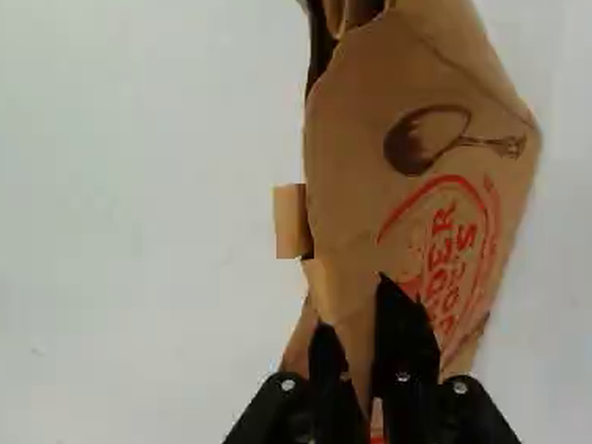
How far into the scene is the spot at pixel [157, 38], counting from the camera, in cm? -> About 51.1 centimeters
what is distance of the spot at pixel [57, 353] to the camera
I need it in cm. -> About 62.8 centimeters
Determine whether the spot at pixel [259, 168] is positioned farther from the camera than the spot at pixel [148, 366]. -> No
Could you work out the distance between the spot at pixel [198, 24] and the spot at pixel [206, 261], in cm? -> About 29.6 centimeters
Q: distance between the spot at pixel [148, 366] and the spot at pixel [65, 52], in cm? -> About 43.8 centimeters
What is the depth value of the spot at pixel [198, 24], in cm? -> About 49.1 centimeters
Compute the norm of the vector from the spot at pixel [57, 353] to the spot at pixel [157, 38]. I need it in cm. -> About 47.5 centimeters
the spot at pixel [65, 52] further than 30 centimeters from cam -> Yes
